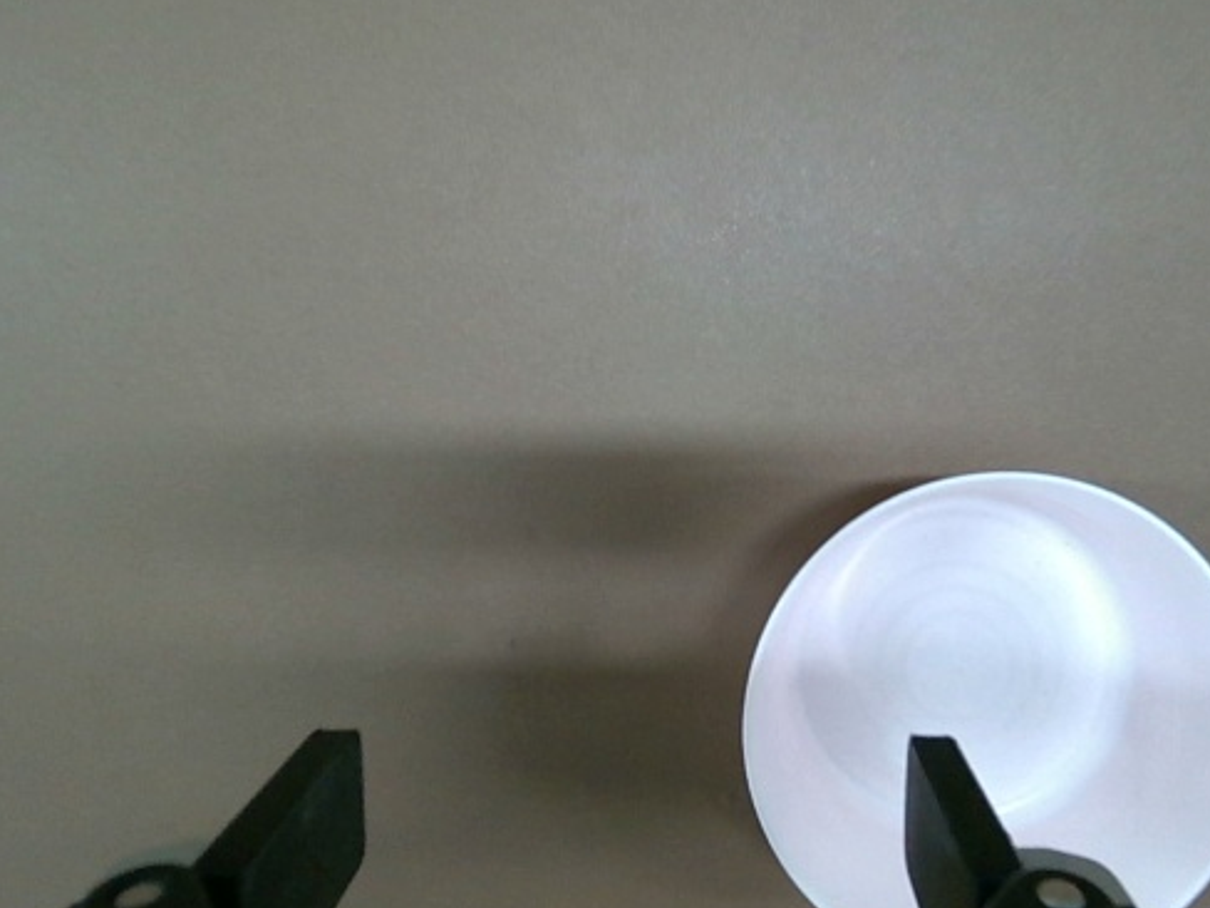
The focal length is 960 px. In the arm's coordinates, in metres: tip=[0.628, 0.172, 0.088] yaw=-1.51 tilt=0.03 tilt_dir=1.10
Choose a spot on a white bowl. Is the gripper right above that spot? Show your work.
White bowl: at (1022, 616)
Where the gripper would land: (667, 596)
Error right in the picture ~ 0.095 m
Error up in the picture ~ -0.007 m
Picture right, in the arm's axes = (cos(yaw), sin(yaw)) = (cos(-1.51), sin(-1.51)) = (0.061, -0.998)
Picture up, in the arm's axes = (-sin(yaw), cos(yaw)) = (0.998, 0.061)
Move = error right * picture right + error up * picture up = 0.095 * (0.061, -0.998) + (-0.007) * (0.998, 0.061) = (-0.001, -0.095) m
New position = tip + move = (0.628, 0.172) + (-0.001, -0.095) = (0.627, 0.077) m
Distance to move = sqrt((-0.001)**2 + (-0.095)**2) = 0.095 m
Lined up (within 0.02 m)? 0.095 >= 0.02, so no
